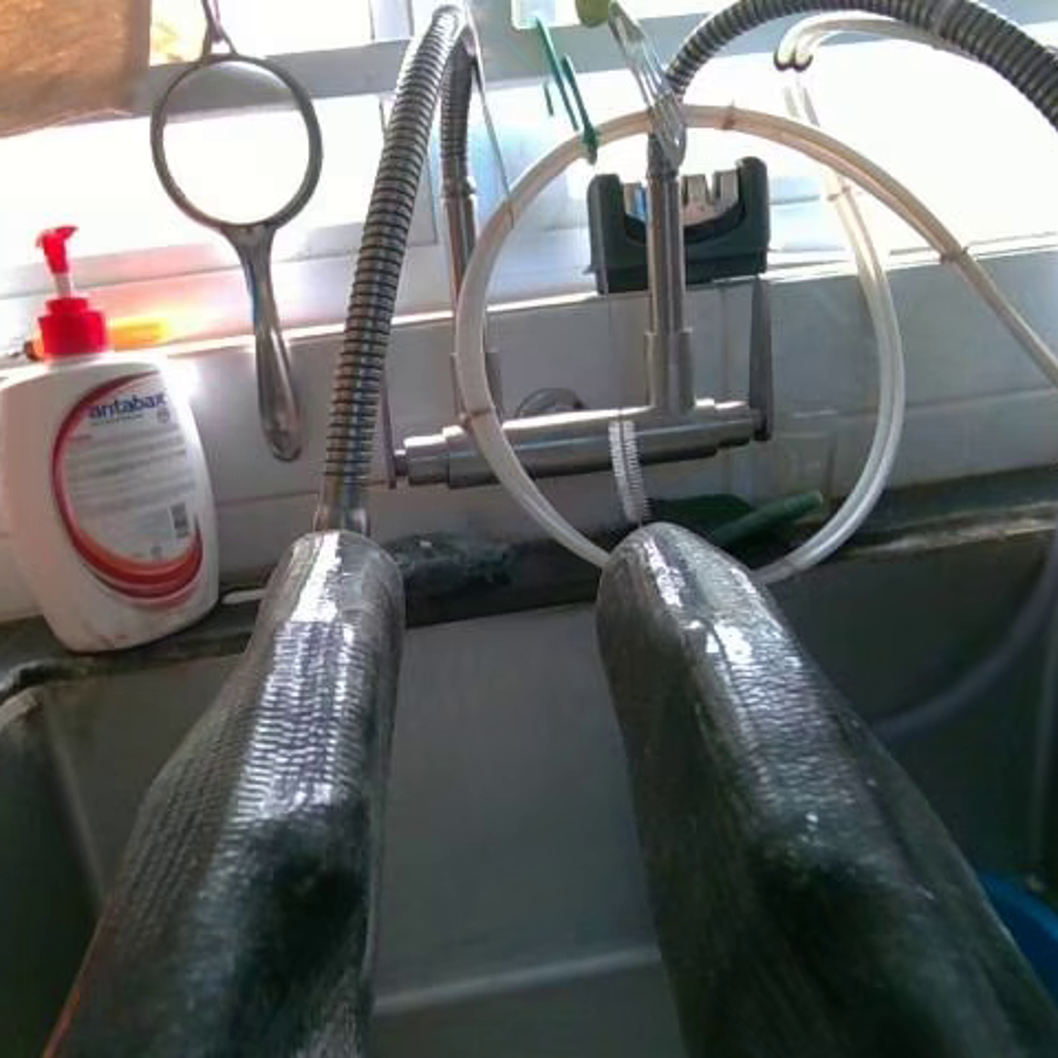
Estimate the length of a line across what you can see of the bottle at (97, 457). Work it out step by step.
Real size ≈ 19.3 cm
Opposite edges: (42, 234), (144, 643)
Size in the image = sqrt((144 - 42)^2 + (643 - 234)^2) = 422 px
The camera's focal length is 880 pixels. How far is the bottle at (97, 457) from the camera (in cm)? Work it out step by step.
Distance from the camera = focal length * real size / size in the image = 880 * 19.3 / 422 = 40.2 cm
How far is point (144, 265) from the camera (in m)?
0.51
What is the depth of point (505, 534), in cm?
45.4
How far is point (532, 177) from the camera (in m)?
0.40
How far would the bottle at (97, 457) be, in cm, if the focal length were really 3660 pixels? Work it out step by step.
Distance from the camera = focal length * real size / size in the image = 3660 * 19.3 / 422 = 167.4 cm
